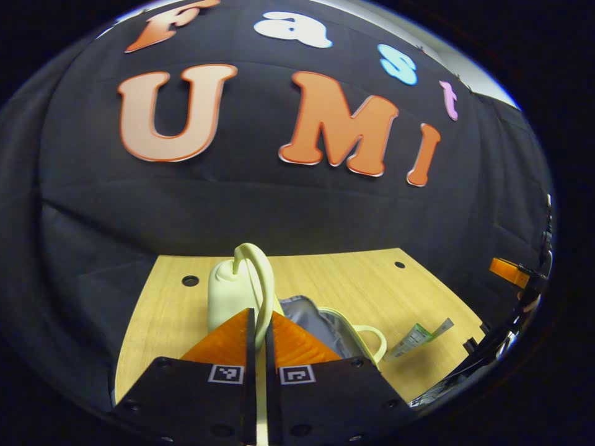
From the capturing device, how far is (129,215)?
0.444 meters

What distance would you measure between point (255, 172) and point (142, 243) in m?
0.457

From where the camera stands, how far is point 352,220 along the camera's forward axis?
0.714 metres

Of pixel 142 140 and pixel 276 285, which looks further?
pixel 276 285

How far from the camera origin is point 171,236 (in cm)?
54.3

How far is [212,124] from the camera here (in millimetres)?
407

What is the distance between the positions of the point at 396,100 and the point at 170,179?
78.4 cm

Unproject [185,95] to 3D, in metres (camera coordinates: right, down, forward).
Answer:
(-0.260, -0.375, 0.342)

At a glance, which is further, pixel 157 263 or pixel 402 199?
pixel 402 199

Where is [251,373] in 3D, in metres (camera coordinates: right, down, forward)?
(-0.016, 0.077, 0.063)

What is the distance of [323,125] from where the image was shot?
0.501m

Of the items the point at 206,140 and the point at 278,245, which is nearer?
the point at 206,140

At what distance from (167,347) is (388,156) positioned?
2.903 feet

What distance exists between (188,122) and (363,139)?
0.504 m

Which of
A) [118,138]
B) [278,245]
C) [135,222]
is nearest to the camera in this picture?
[118,138]

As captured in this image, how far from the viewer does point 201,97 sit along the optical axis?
35.9 cm

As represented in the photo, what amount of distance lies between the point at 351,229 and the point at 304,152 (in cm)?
37.2

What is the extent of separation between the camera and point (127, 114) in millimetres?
296

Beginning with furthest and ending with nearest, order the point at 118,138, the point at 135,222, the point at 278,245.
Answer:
the point at 278,245
the point at 135,222
the point at 118,138

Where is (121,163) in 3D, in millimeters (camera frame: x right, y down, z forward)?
(-468, -196, 357)

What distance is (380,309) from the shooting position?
530 mm

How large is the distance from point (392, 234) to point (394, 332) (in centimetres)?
51.8

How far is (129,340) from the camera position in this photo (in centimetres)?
23.3
